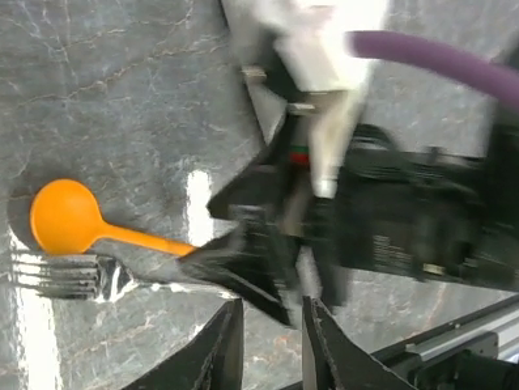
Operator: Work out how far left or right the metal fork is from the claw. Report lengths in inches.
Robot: Estimate: 4.3 inches to the left.
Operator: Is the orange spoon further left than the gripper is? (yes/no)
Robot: yes
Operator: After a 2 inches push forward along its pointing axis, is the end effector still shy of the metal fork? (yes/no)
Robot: yes
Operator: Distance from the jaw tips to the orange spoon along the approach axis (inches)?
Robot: Close to 3.9 inches.
